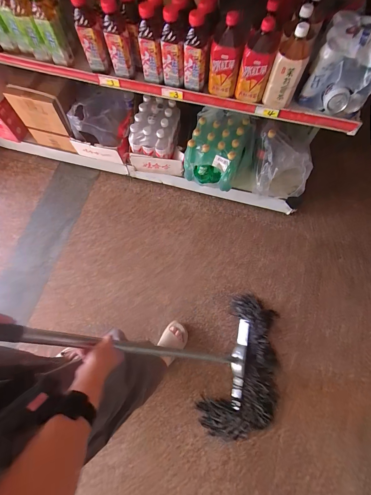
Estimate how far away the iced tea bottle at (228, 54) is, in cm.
68.7
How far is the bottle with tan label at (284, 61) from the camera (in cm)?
67.0
